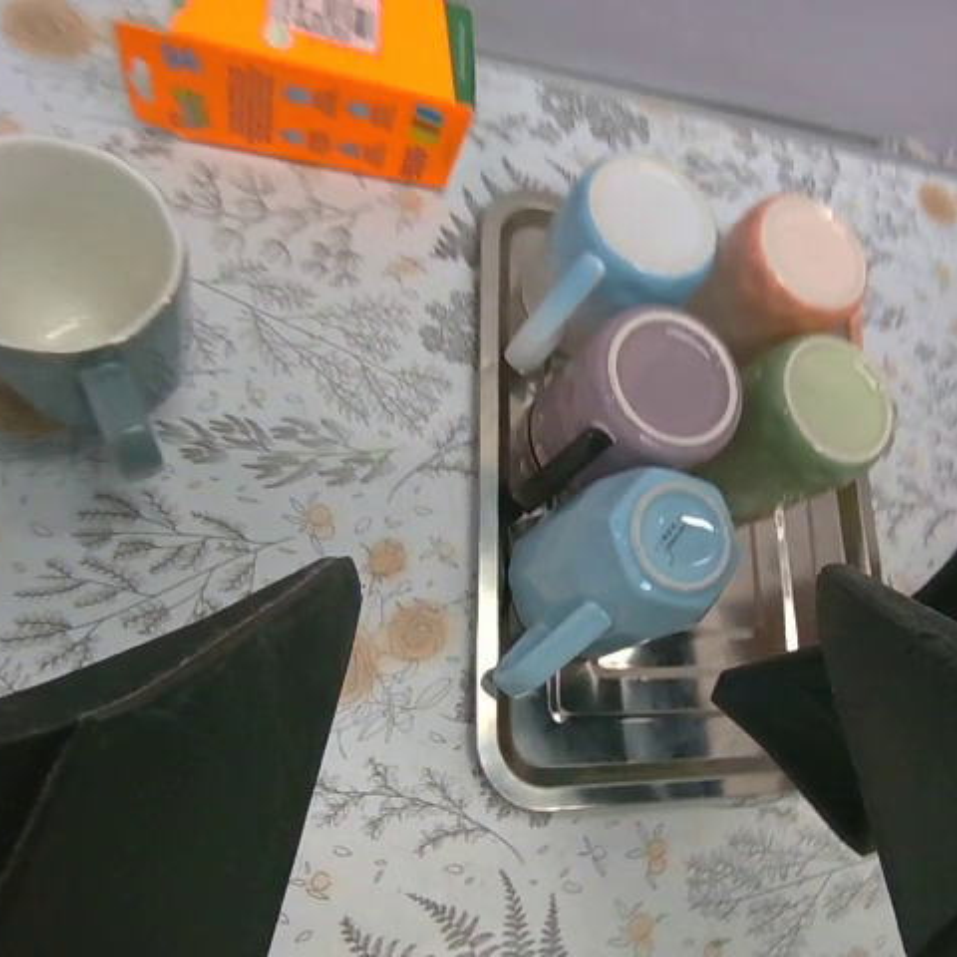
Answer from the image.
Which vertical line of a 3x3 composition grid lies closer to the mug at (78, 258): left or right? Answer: left
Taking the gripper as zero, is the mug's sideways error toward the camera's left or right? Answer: left
